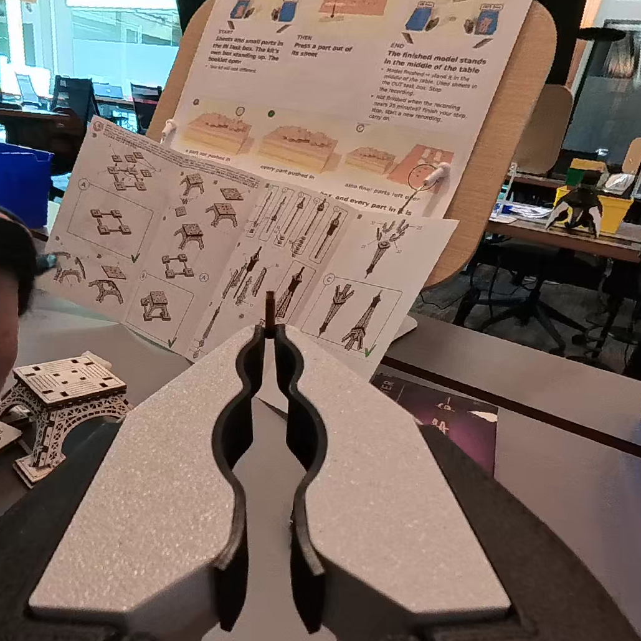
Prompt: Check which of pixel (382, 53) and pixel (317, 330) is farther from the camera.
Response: Pixel (382, 53).

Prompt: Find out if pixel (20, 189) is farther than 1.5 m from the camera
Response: No.

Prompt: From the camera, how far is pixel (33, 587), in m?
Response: About 0.06 m.

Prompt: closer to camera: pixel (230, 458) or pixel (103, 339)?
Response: Pixel (230, 458).

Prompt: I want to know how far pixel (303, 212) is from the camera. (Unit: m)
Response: About 0.41 m.

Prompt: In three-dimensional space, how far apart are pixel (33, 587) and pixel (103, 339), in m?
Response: About 0.38 m.

